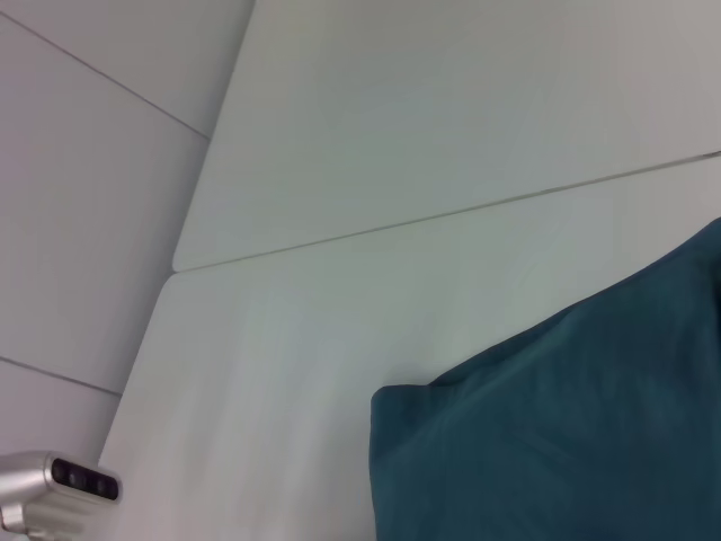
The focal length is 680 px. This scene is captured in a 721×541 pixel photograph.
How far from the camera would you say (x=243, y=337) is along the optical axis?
0.699m

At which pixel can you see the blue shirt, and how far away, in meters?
(563,428), 0.399 meters

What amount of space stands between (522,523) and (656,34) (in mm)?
334

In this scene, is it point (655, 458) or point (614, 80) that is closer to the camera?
point (655, 458)

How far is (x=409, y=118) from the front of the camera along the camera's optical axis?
0.639 meters

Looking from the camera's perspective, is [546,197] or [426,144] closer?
[546,197]

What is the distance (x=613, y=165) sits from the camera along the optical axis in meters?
0.452

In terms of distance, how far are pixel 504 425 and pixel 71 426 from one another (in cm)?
60.2

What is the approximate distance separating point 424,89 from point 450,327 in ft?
0.837

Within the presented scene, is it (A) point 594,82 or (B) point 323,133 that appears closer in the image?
(A) point 594,82

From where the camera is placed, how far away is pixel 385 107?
26.66 inches

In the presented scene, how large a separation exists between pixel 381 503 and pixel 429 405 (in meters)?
0.076

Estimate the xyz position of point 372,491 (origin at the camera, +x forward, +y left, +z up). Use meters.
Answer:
(0.489, -0.003, -0.156)

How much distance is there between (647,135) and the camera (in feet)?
1.451

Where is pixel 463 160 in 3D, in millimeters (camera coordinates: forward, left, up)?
(562, -79, 93)

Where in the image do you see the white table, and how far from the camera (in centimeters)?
(394, 147), 64.0 centimeters

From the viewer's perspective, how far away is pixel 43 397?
31.96 inches

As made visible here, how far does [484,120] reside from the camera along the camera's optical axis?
56.3 centimetres

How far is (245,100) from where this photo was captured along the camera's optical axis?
925 millimetres
